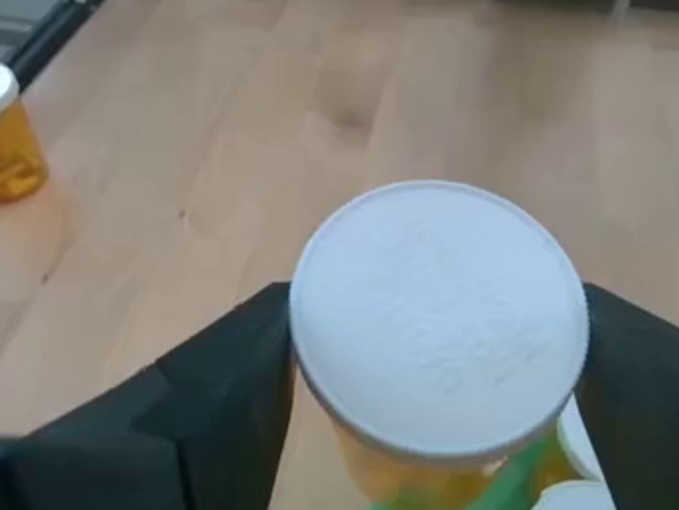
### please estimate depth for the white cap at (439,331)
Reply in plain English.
Along the camera's viewing axis, the white cap at (439,331) is 0.09 m out.

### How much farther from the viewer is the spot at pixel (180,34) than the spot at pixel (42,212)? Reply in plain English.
Relative to the camera, the spot at pixel (180,34) is deeper than the spot at pixel (42,212) by 0.11 m.

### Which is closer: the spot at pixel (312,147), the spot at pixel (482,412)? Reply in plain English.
The spot at pixel (312,147) and the spot at pixel (482,412) differ in depth, and the closer of them is the spot at pixel (482,412).

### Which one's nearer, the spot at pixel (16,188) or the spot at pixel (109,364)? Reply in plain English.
Comparing how far the spot at pixel (16,188) and the spot at pixel (109,364) are from the camera, the nearer is the spot at pixel (109,364).

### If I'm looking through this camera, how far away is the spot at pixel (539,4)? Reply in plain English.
Looking through the camera, the spot at pixel (539,4) is about 0.50 m away.

